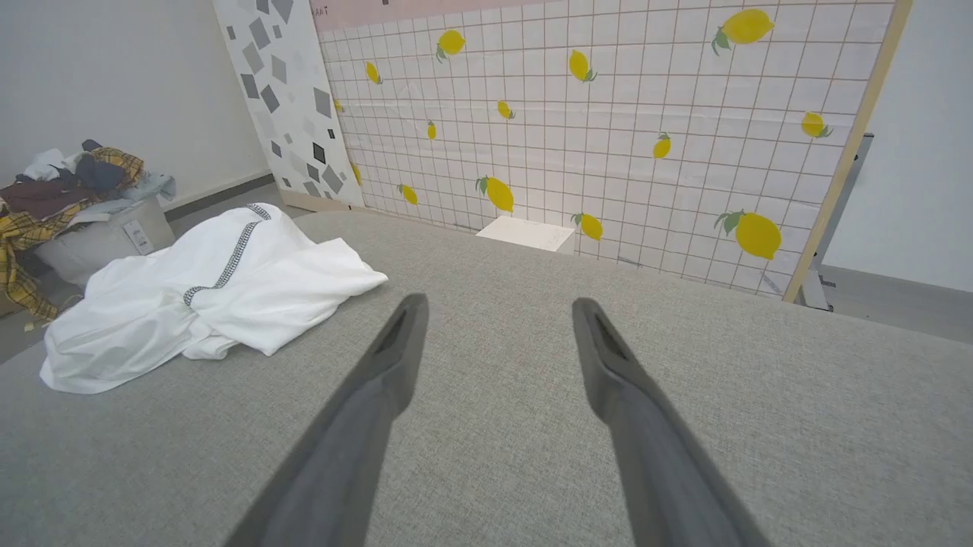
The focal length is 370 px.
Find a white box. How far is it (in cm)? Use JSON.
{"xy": [515, 230], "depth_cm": 95.4}
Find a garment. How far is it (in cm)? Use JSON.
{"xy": [245, 283], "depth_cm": 30.7}
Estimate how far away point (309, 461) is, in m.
0.058
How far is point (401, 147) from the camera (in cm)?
110.8
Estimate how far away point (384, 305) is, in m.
0.334
